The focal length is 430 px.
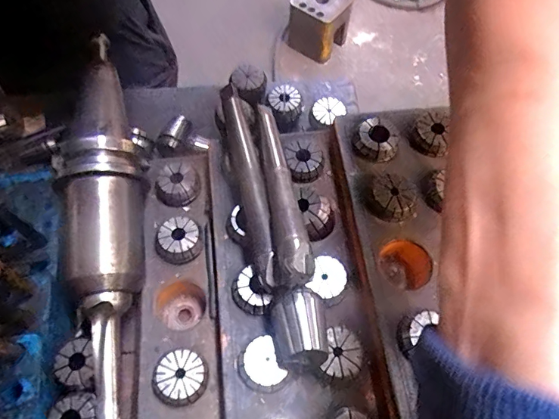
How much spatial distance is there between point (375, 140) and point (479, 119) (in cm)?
14.2

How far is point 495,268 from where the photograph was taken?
12.2 centimetres

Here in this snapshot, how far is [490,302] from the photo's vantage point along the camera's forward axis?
0.388 feet

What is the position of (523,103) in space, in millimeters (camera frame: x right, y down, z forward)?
(80, -35, 140)

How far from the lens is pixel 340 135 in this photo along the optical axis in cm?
30.4

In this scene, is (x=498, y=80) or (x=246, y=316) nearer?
(x=498, y=80)

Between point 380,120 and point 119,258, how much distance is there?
7.72 inches

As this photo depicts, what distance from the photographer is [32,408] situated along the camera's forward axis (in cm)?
24.9

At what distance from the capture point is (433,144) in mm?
294

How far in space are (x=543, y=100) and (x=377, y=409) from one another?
19.0 centimetres

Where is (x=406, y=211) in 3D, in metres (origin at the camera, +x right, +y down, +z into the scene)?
(0.081, 0.001, 0.273)

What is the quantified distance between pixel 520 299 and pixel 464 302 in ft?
0.064

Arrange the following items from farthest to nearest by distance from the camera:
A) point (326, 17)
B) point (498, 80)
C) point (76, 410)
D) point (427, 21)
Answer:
point (427, 21) → point (326, 17) → point (76, 410) → point (498, 80)

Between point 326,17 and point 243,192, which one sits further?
point 326,17

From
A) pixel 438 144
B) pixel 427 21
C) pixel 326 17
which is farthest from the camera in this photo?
pixel 427 21

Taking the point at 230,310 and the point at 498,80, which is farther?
the point at 230,310

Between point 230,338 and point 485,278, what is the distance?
0.566 feet

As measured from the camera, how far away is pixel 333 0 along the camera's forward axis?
1.378m

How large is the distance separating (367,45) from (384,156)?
1343 millimetres

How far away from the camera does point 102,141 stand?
28.6 centimetres

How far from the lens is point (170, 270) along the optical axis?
0.298 m

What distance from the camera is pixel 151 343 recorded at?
273 mm

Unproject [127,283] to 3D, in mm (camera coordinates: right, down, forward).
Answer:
(-93, 46, 264)
